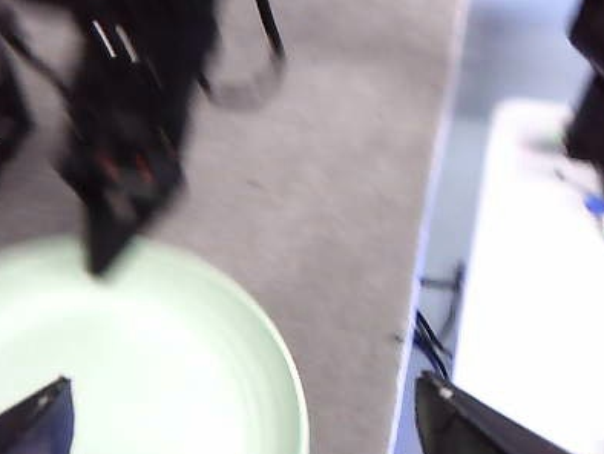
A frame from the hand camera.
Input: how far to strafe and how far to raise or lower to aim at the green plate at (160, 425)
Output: 4.6 cm to the left, 14.3 cm down
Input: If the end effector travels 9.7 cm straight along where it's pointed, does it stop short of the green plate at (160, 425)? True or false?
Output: true
